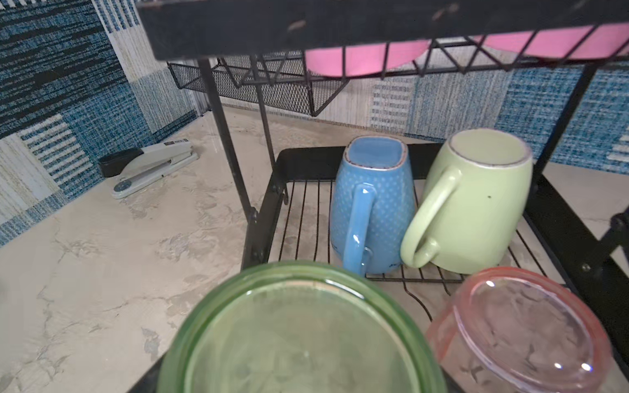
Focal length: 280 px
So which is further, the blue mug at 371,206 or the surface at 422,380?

The blue mug at 371,206.

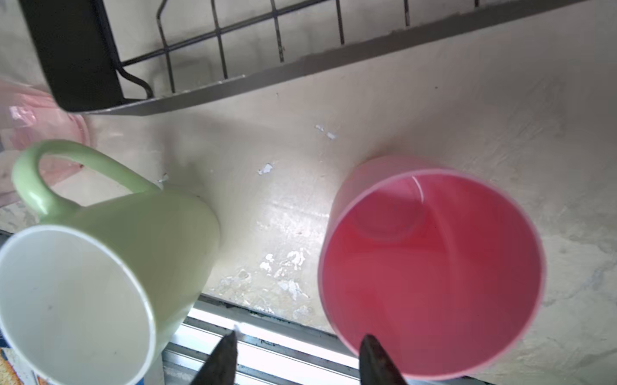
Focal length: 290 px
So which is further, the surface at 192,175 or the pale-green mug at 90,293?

The surface at 192,175.

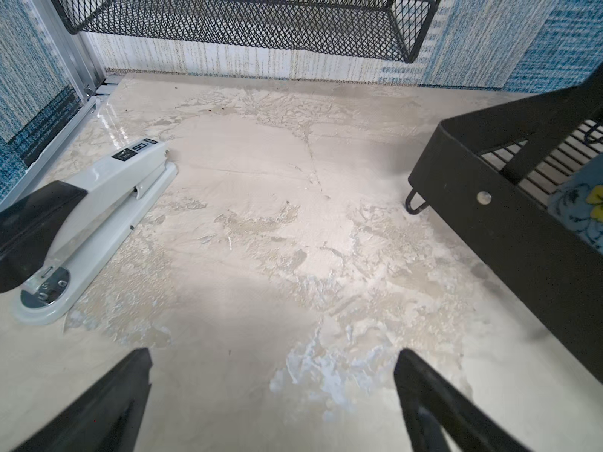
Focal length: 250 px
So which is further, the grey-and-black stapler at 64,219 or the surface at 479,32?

The surface at 479,32.

